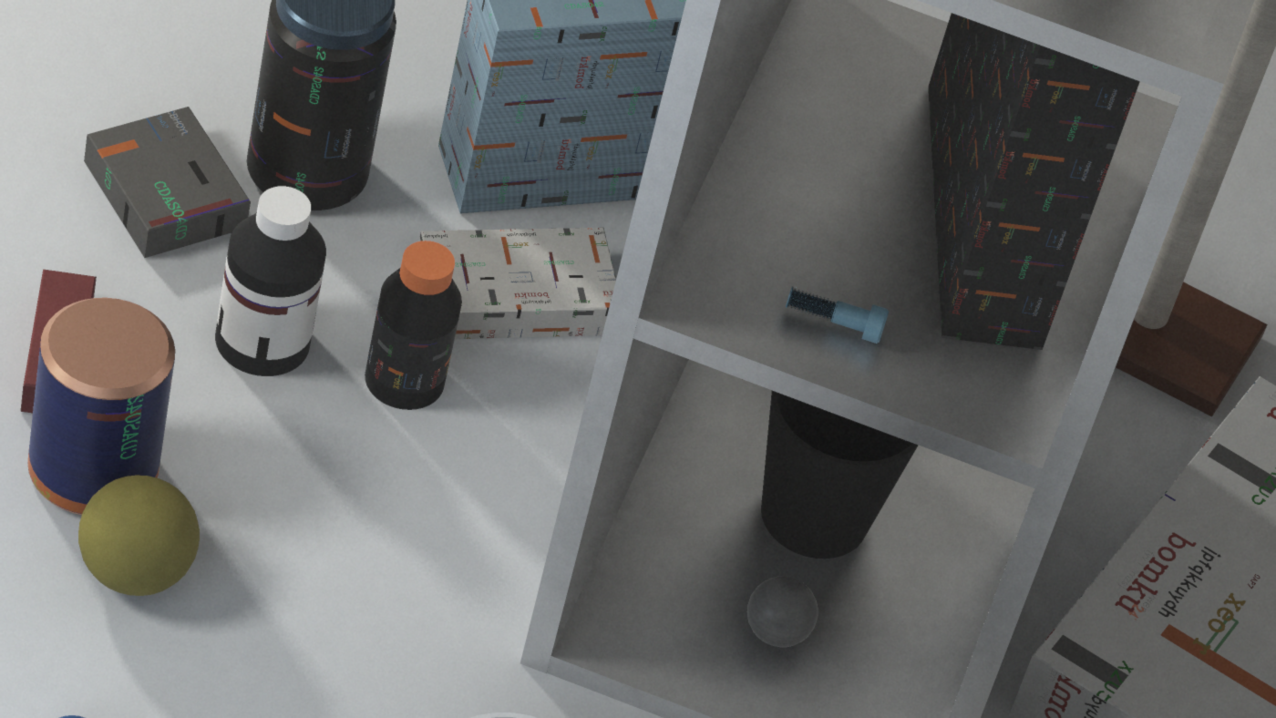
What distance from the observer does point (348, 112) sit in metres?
2.592

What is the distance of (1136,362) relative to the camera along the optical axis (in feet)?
8.772

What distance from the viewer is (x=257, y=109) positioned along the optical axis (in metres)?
2.623

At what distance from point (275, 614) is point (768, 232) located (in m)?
0.377

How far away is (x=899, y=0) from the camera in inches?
113.07

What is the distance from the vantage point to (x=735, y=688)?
2.451 meters

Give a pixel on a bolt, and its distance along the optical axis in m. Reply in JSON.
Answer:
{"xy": [842, 313], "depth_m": 2.242}

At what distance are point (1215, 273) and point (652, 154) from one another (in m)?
0.702

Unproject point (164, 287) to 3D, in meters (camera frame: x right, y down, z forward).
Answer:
(-0.280, -0.042, 2.596)

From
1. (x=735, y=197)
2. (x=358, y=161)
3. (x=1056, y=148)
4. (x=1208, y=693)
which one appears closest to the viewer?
(x=1056, y=148)

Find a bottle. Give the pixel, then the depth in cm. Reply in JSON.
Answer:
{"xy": [271, 286], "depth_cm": 250.6}

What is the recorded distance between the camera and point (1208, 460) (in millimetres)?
2569

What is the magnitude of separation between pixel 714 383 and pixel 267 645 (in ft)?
1.092

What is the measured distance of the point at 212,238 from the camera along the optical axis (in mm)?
2627

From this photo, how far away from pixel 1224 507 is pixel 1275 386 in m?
0.107

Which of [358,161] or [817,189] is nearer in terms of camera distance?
[817,189]

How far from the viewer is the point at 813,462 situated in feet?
8.035

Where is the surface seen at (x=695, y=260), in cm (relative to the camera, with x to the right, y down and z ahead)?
(3.0, -5.1, 226.8)

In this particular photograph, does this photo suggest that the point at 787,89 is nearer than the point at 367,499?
Yes
